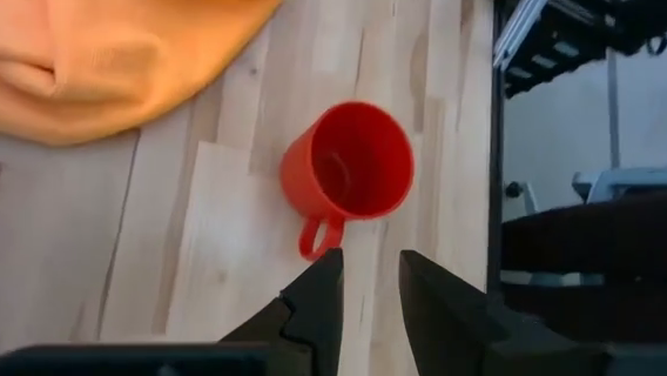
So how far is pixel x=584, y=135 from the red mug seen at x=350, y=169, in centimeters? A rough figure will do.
174 cm

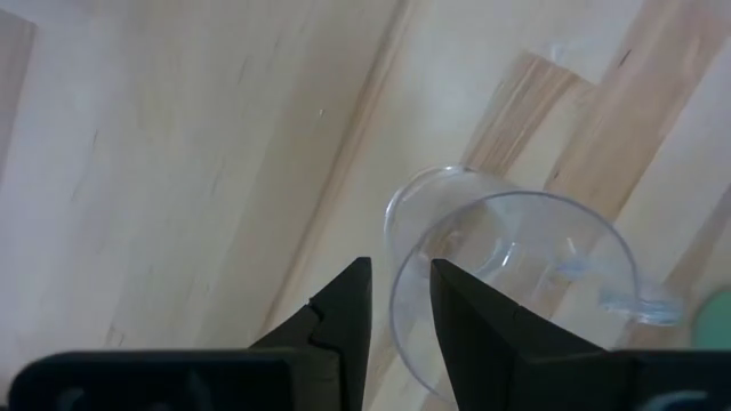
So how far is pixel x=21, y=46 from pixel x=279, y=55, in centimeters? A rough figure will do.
12 cm

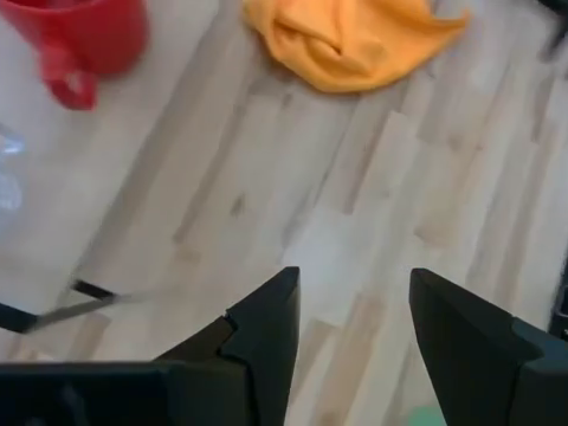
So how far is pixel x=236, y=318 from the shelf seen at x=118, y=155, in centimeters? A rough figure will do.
27 cm

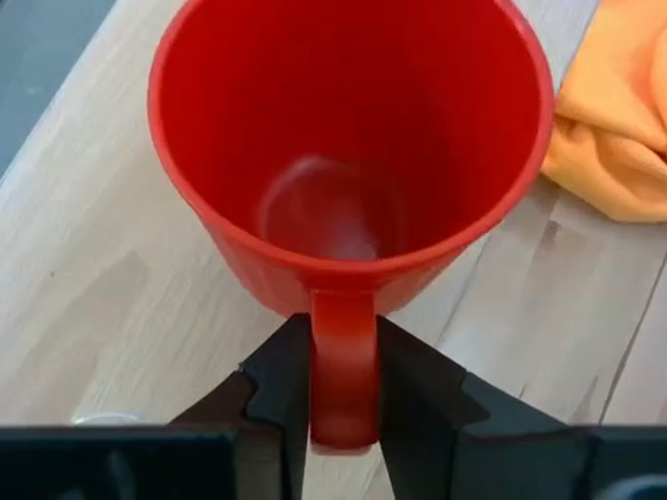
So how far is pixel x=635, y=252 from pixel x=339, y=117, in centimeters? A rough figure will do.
31 cm

